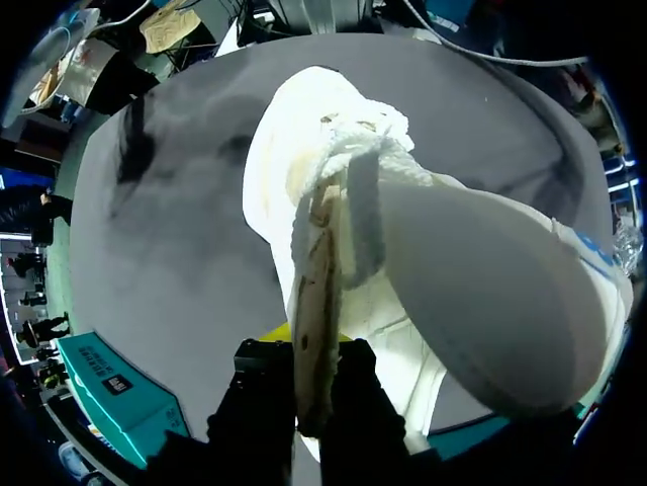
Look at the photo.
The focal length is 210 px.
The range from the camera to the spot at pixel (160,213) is 10 in.
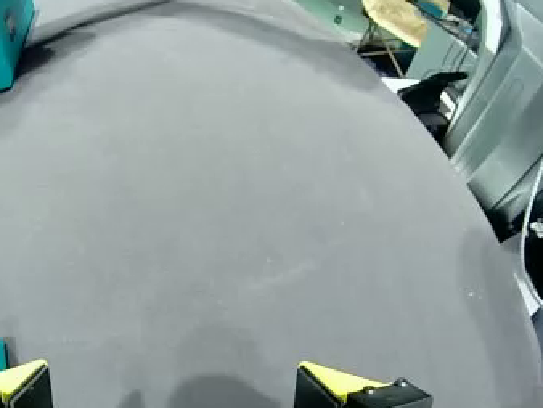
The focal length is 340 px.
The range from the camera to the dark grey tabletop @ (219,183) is 14 in.
